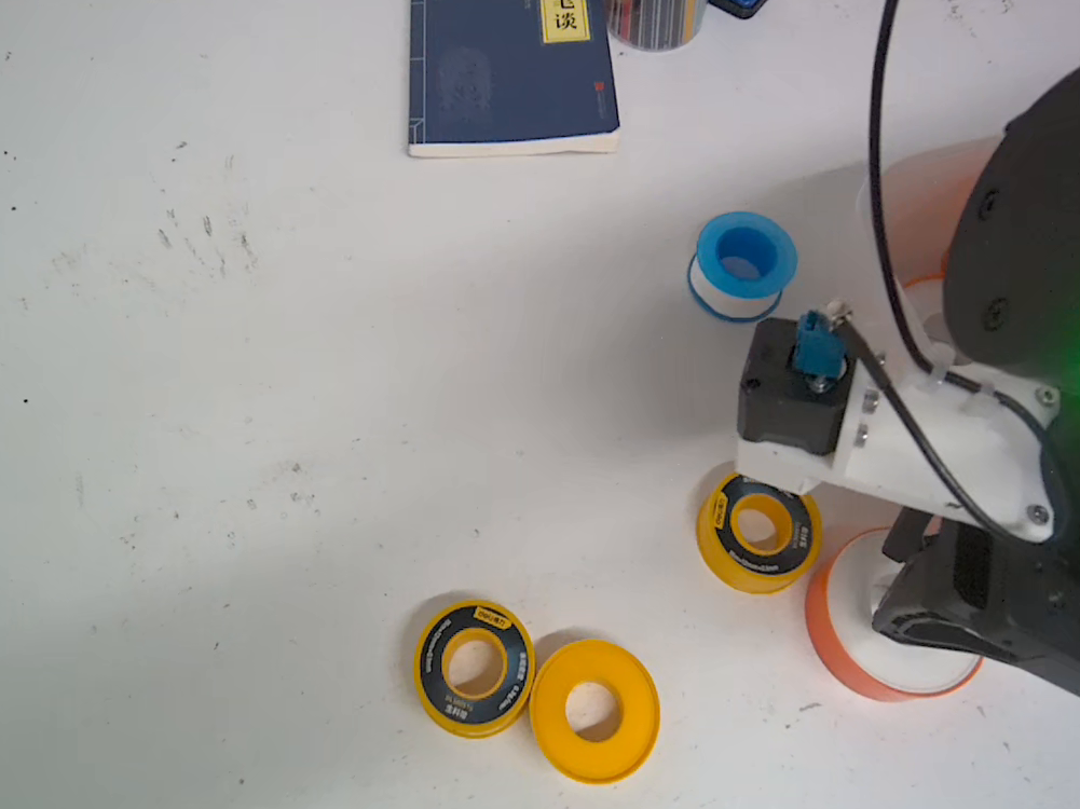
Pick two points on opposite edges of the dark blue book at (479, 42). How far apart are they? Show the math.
Physical span ≈ 12.7 cm
Edge pixels: (410, 45), (607, 39)
Span in the image = √((607 - 410)² + (45 - 39)²) = 197 px
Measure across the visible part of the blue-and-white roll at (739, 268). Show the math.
Physical span ≈ 5.9 cm
Edge pixels: (717, 315), (765, 218)
Span in the image = √((765 - 717)² + (315 - 218)²) = 108 px
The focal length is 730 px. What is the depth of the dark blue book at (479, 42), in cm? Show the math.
Distance from the camera = focal length · physical span / span in the image = 730 · 12.7 / 197 = 47.1 cm
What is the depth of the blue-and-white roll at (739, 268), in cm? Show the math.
Distance from the camera = focal length · physical span / span in the image = 730 · 5.9 / 108 = 39.9 cm
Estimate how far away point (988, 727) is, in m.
0.326
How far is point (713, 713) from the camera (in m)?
0.327
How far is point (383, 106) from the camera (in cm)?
46.1
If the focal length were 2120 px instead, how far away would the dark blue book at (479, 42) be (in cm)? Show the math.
Distance from the camera = focal length · physical span / span in the image = 2120 · 12.7 / 197 = 136.7 cm
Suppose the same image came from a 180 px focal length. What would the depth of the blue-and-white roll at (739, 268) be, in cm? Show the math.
Distance from the camera = focal length · physical span / span in the image = 180 · 5.9 / 108 = 9.8 cm
